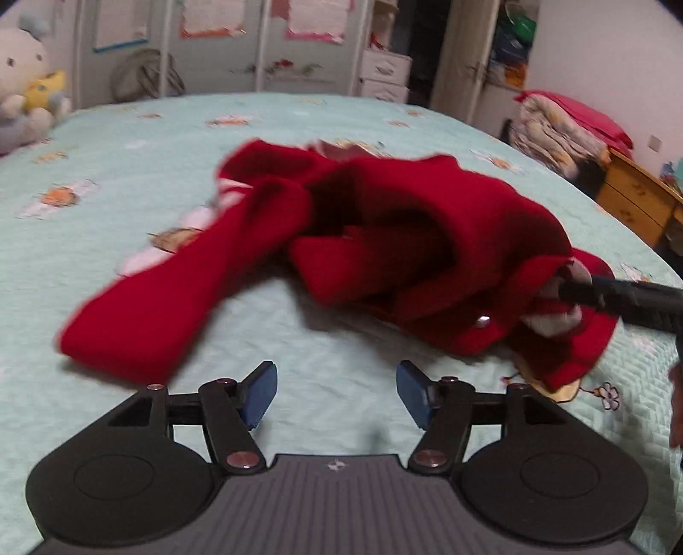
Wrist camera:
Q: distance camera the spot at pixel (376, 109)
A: It's 108.5 cm away.
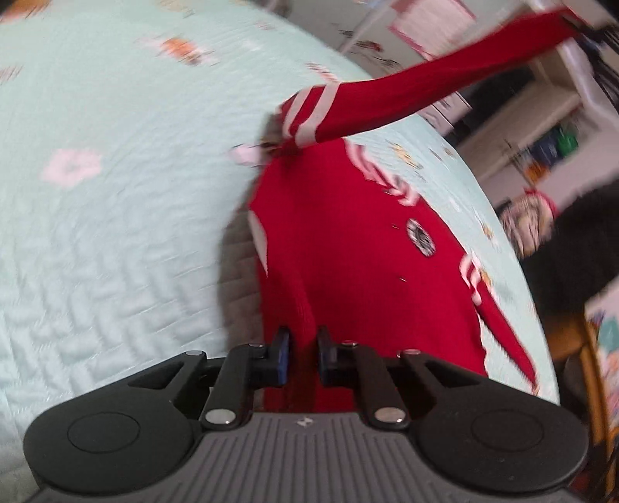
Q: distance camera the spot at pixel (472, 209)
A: It's 84.4 cm away.
